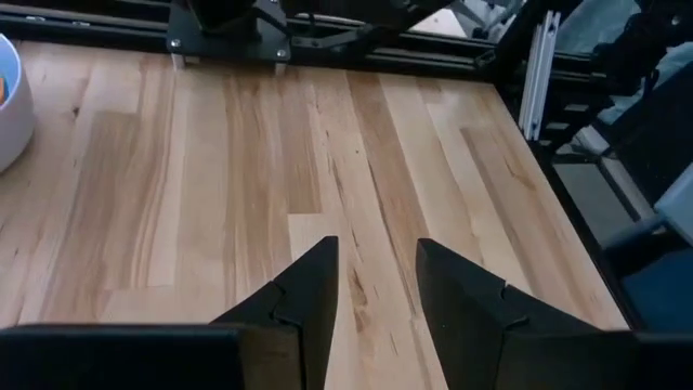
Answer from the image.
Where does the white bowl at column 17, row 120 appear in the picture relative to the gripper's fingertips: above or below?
above

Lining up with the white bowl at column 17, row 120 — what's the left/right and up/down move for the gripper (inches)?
left 10.1, then up 0.9

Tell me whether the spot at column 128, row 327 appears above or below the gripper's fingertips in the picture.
below

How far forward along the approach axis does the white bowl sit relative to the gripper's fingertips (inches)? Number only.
6.5

